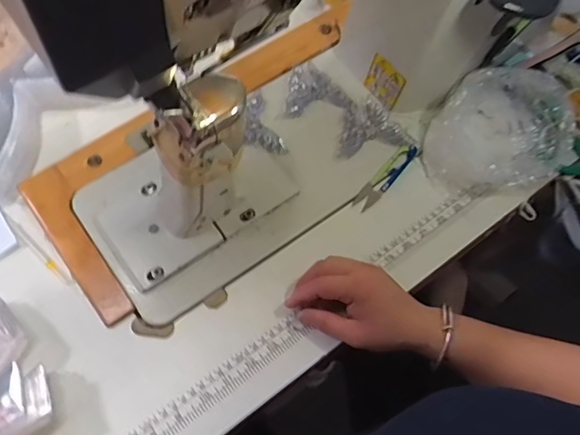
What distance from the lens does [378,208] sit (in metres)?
0.567

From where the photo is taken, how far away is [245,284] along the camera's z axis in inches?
20.45

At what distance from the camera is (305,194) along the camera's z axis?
1.828 ft

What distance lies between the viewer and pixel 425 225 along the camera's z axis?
0.559m

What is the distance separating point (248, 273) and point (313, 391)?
27.6cm

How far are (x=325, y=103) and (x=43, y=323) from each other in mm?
392

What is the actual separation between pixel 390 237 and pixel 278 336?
0.528 ft

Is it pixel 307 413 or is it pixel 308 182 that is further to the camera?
pixel 307 413

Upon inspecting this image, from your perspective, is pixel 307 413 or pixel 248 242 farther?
pixel 307 413

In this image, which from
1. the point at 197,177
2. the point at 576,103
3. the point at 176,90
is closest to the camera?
the point at 176,90

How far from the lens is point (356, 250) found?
1.772 feet

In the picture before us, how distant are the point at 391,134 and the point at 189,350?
1.094 ft

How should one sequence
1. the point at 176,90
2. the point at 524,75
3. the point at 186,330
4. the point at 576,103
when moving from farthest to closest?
1. the point at 576,103
2. the point at 524,75
3. the point at 186,330
4. the point at 176,90

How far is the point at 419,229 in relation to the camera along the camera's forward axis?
556mm

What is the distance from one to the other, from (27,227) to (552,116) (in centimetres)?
58.4

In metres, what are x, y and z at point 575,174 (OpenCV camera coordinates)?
(0.314, -0.048, 0.591)

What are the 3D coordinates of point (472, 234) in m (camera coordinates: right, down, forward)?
(0.201, 0.019, 0.584)

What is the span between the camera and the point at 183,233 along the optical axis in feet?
1.695

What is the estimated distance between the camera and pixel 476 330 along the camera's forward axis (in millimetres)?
467

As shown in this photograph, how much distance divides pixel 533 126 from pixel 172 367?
18.01 inches

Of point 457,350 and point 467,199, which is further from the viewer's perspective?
point 467,199

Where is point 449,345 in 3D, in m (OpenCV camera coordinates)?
(0.139, 0.112, 0.461)

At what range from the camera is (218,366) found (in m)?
0.475
